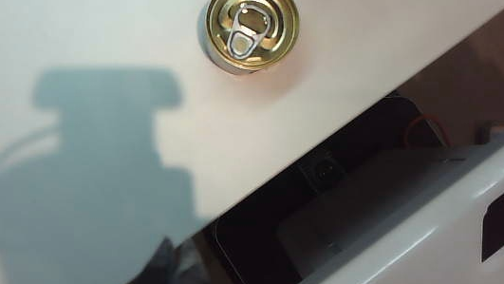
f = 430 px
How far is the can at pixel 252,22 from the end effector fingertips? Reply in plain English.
The Euclidean distance from the gripper fingertips to the can at pixel 252,22 is 172mm.
